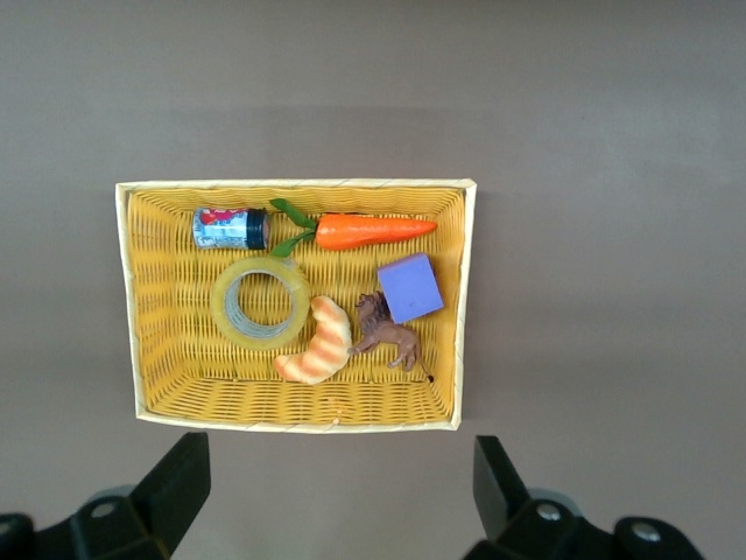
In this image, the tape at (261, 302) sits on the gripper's left.
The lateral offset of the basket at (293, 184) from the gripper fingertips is 0.07 m left.
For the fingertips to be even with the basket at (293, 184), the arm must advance 0.34 m.
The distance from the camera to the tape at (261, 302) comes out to 0.57 m.
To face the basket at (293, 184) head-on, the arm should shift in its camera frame up.
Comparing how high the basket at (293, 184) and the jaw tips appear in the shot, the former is higher.
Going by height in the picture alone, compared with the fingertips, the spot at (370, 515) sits lower.
